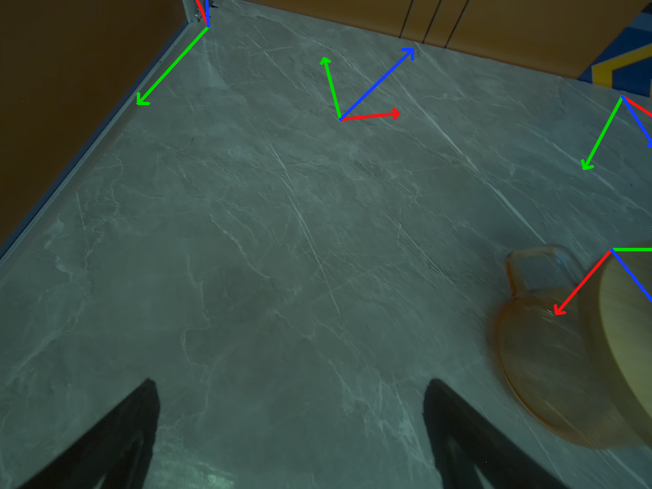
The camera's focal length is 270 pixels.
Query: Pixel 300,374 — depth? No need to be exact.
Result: 21 centimeters
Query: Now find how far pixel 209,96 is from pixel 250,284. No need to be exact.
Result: 23 centimeters
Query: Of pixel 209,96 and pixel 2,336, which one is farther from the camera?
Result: pixel 209,96
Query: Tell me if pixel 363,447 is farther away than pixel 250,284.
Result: no
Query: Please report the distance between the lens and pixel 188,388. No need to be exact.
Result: 19 centimeters
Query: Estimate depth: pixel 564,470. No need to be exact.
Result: 22 centimeters
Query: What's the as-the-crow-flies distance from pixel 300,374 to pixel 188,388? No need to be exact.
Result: 8 centimeters
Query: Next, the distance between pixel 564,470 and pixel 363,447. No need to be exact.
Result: 14 centimeters
